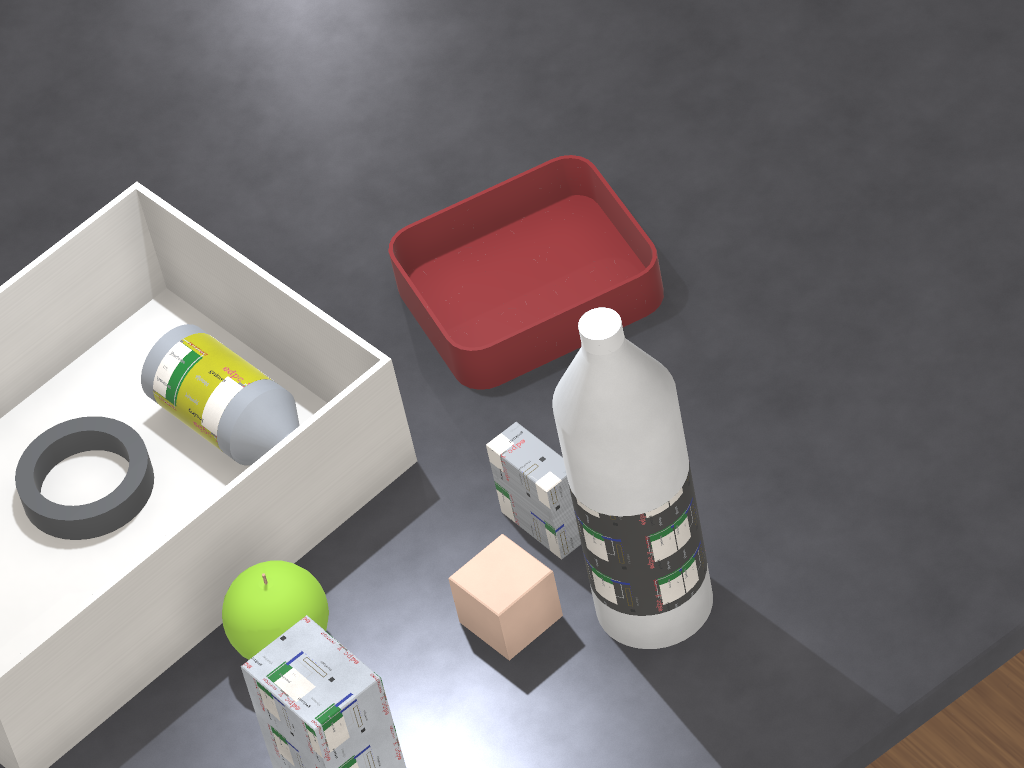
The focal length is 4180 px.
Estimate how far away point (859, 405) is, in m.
3.20
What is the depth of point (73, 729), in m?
3.09
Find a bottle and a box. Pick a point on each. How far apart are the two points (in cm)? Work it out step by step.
Bottle: at (218, 394), depth ≈ 321.7 cm
Box: at (534, 488), depth ≈ 310.2 cm
Offset in the image plane ≈ 25.2 cm
Depth offset = 321.7 - 310.2 = 11.5 cm
Straight-line distance = √(offset in the image plane² + depth offset²) = √(25.2² + 11.5²) = 27.7 cm
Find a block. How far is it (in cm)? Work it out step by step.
Pixel: (505, 596)
Opposite edges: (473, 557), (538, 635)
Size in the image = √((538 - 473)² + (635 - 557)²) = 102 px
Actual size ≈ 7.6 cm
Depth = focal length · actual size / size in the image = 4180 · 7.6 / 102 = 311.5 cm
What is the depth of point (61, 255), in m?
3.28
